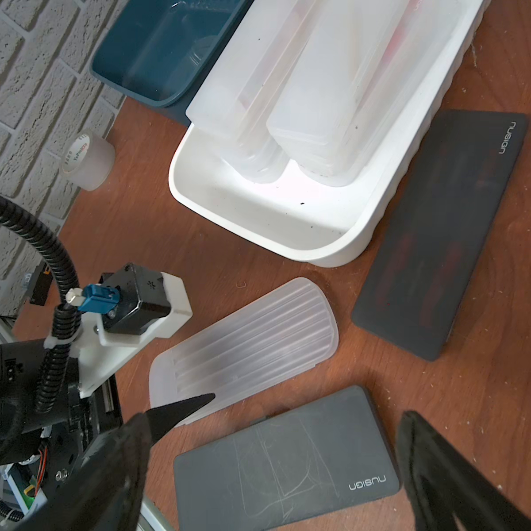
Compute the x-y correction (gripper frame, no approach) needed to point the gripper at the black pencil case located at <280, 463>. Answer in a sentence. Move the gripper 0.3 cm to the right and 14.9 cm down.
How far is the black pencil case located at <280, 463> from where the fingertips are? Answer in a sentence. Measured at the fingertips, my distance to the black pencil case located at <280, 463> is 16.9 cm.
